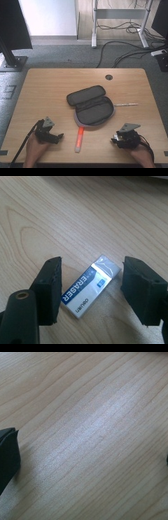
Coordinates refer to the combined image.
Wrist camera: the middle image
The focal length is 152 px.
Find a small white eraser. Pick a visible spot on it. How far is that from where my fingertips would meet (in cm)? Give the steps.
Where the fingertips would meet: pixel (91, 271), depth ≈ 11.2 cm
Small white eraser: pixel (90, 286), depth ≈ 9.7 cm
Ahead = object depth - fingertip depth = 9.7 - 11.2 = -1.5 cm
Right of the fingertips ≈ -0.2 cm
Down from the fingertips ≈ 0.8 cm
Distance = √(ahead² + right² + down²) = √((-1.5)² + (-0.2)² + 0.8²) = 1.7 cm
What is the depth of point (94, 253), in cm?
11.9
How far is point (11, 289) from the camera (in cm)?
11.1
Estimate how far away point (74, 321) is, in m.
0.100
